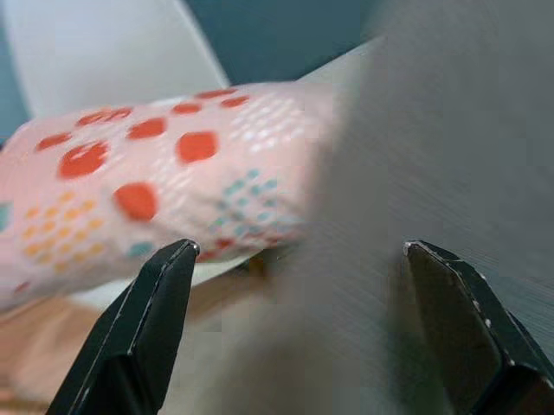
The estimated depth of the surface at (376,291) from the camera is 4.6 in.
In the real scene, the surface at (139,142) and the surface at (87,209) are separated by 4.5 in, point to point.
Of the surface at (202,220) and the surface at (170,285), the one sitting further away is the surface at (202,220).
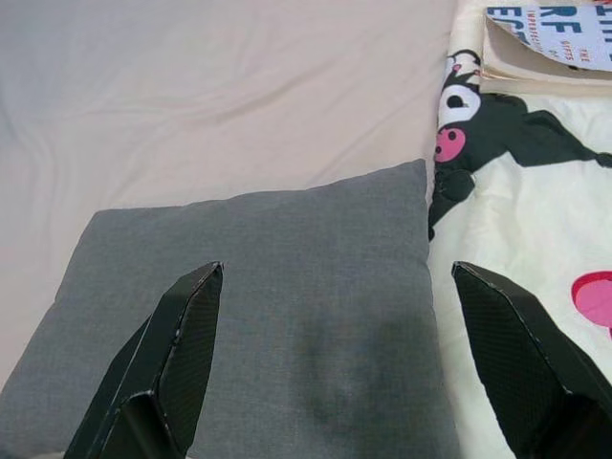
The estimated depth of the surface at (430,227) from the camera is 15.4 in.
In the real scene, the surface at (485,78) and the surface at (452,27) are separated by 4.2 in, point to point.
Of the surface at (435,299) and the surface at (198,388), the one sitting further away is the surface at (435,299).
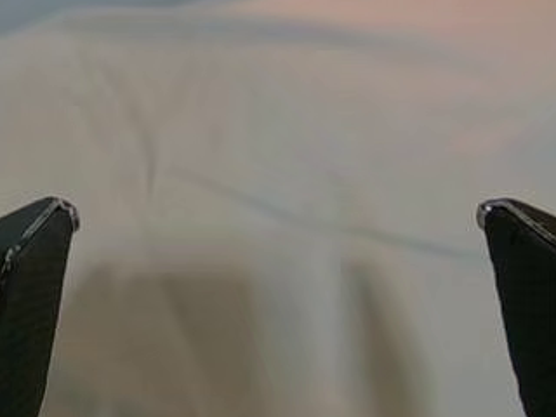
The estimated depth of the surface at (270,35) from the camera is 9.3 in.
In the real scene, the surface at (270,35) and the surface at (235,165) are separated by 2.3 in, point to point.
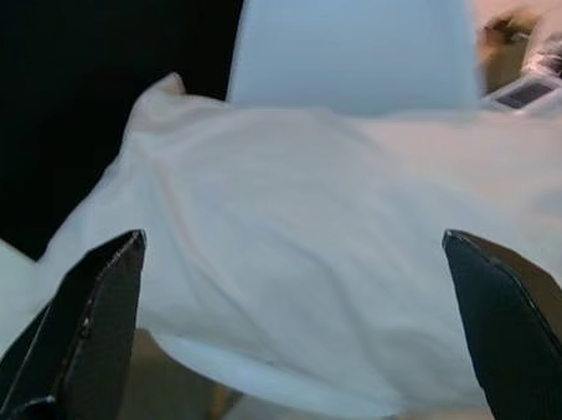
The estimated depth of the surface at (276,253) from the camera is 18.5 in.
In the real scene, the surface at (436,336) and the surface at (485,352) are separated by 13.4 in, point to point.
